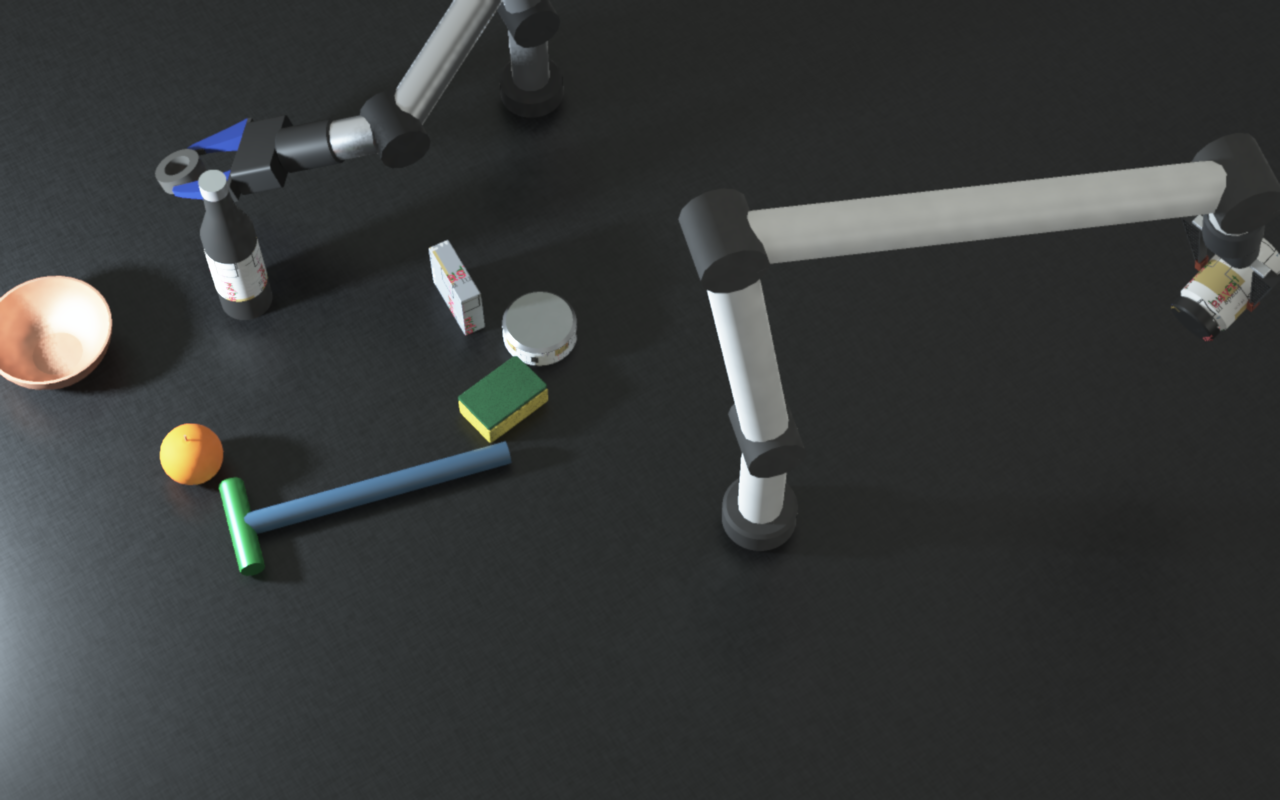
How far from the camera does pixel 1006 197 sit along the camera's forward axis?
187.9cm

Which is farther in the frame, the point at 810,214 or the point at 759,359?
the point at 759,359

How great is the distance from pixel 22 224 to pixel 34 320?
0.15 metres

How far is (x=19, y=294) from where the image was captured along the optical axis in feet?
8.04

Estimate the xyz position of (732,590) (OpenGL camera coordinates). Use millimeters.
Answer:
(100, -206, -2307)

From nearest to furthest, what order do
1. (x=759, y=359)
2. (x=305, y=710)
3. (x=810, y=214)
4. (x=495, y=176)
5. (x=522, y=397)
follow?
1. (x=810, y=214)
2. (x=759, y=359)
3. (x=305, y=710)
4. (x=522, y=397)
5. (x=495, y=176)

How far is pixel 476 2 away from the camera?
2394 mm

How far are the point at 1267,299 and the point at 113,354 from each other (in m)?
1.34

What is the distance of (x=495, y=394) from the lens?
2.40m

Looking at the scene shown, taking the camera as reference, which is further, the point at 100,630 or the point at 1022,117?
the point at 1022,117

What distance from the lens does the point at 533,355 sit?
2.43 meters

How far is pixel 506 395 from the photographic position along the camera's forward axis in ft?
7.86

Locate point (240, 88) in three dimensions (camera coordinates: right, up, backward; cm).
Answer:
(-49.9, 38.9, -266.2)

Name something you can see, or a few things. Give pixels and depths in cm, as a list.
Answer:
- jar [1219, 294]: 216.5 cm
- bowl [52, 332]: 247.4 cm

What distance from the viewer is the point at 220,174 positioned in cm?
230.8

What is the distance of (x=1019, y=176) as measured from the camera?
258.9 centimetres

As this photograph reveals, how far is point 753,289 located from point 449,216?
742mm

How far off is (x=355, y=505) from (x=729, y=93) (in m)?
0.72
